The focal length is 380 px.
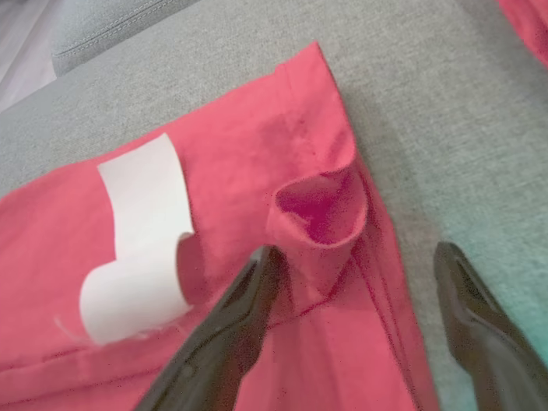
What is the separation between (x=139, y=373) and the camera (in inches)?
4.37

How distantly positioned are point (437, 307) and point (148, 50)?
0.745ft

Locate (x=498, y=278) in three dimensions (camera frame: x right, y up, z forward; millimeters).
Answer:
(52, -17, 81)

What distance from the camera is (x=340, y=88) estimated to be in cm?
14.1

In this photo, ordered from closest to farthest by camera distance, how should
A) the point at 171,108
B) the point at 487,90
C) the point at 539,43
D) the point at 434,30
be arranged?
the point at 539,43 → the point at 487,90 → the point at 434,30 → the point at 171,108

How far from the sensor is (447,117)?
4.41 inches

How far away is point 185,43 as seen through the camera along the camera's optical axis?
225 millimetres

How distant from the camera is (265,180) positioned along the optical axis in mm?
107

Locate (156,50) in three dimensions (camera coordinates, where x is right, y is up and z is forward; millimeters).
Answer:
(-65, 88, 239)

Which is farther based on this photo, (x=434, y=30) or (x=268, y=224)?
(x=434, y=30)

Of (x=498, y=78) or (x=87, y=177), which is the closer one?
(x=498, y=78)

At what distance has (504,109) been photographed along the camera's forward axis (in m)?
0.104

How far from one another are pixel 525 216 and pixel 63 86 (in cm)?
28.8

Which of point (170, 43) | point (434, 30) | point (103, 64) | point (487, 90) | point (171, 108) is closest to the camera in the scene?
point (487, 90)

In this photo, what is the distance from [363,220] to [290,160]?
2.7 centimetres

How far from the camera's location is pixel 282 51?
0.171m

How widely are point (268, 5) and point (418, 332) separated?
189 mm

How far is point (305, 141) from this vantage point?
10.6cm

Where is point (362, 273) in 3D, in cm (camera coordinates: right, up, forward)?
(2.2, -1.7, 9.4)

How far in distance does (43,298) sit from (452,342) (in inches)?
4.69

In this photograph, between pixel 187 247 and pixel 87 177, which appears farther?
pixel 87 177

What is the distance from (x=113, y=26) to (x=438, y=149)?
0.443m

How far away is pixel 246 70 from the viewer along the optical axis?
175 millimetres
